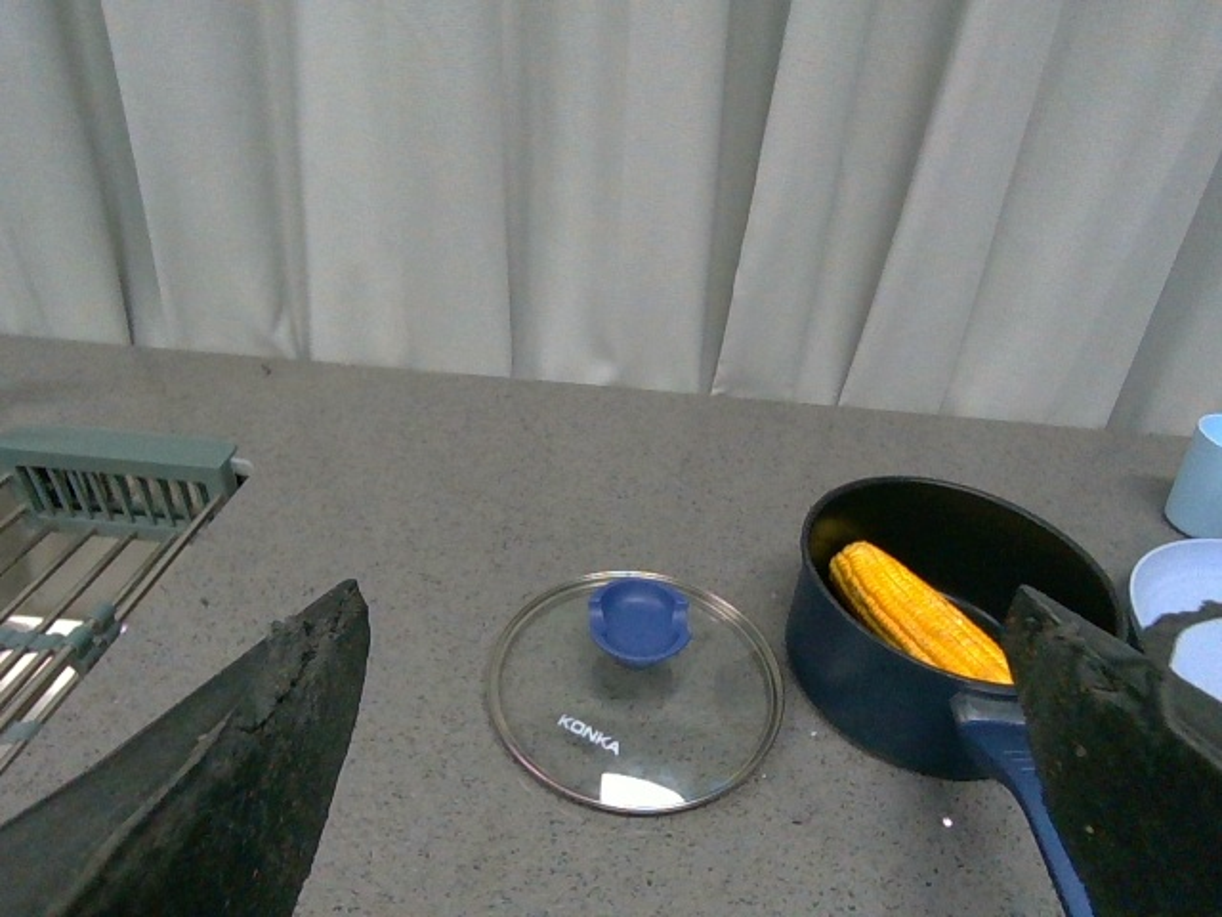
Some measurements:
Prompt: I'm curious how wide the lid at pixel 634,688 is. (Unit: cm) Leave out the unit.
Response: 16.8

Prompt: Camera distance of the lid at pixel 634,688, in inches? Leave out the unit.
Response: 17.3

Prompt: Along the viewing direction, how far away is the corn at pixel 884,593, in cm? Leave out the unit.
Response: 43.3

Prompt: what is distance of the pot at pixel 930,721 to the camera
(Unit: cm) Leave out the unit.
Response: 37.5

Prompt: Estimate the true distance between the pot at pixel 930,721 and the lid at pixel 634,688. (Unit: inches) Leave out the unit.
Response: 6.2

